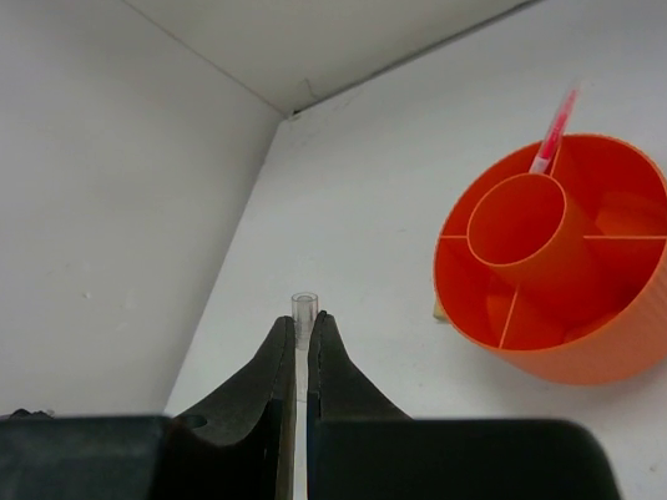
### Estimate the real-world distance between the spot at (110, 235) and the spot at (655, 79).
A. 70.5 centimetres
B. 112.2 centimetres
A

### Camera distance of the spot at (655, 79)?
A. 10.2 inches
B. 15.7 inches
B

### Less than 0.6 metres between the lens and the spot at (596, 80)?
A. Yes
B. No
A

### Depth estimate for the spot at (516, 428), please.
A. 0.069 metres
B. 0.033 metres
B

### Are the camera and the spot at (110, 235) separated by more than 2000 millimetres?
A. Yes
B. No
B

